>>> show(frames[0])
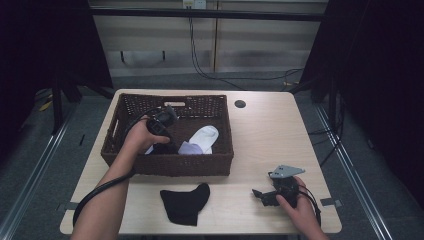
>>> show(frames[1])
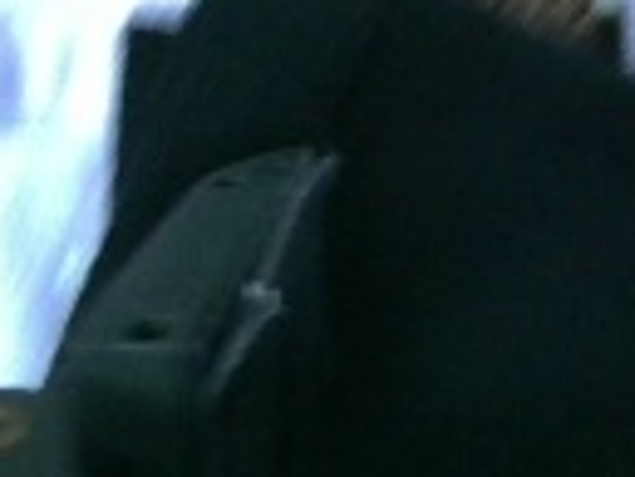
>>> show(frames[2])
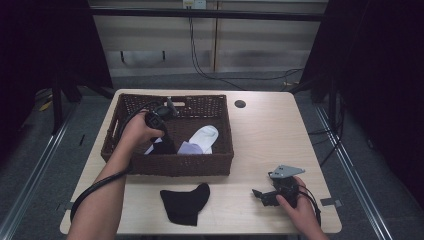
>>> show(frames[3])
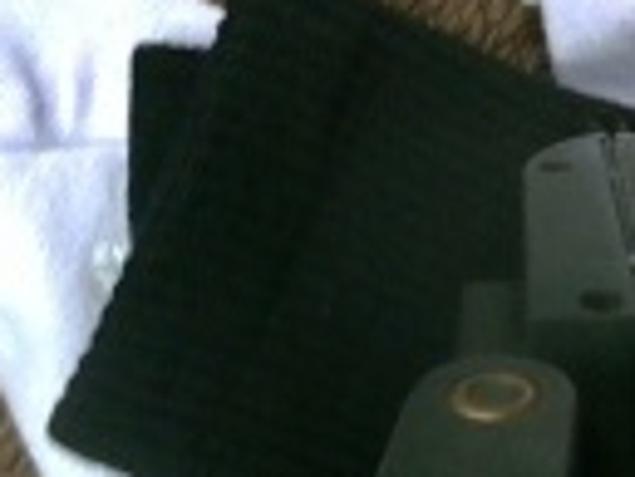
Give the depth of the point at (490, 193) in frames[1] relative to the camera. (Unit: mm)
96 mm.
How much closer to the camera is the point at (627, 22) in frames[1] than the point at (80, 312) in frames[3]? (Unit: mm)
33 mm.
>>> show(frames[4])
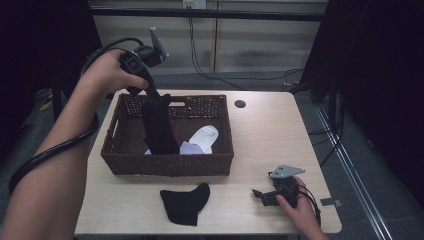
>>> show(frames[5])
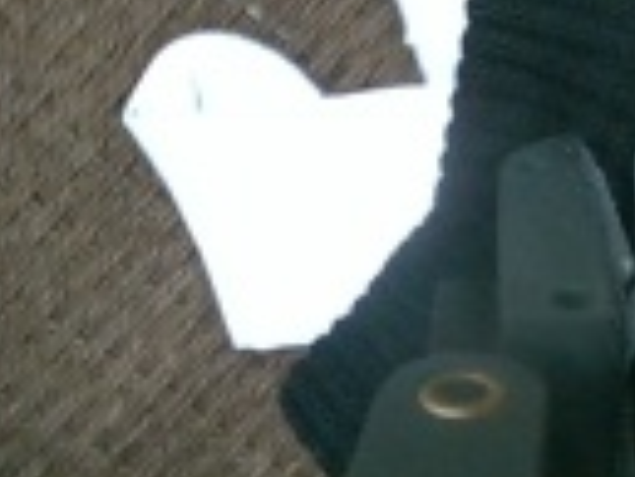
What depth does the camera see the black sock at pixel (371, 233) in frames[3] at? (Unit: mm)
135 mm.
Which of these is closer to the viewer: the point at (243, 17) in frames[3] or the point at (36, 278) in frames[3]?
The point at (243, 17) in frames[3].
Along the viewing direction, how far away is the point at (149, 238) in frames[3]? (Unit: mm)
145 mm.
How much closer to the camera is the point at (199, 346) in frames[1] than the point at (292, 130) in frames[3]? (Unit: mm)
73 mm.
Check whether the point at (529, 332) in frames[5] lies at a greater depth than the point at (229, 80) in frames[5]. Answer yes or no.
No.
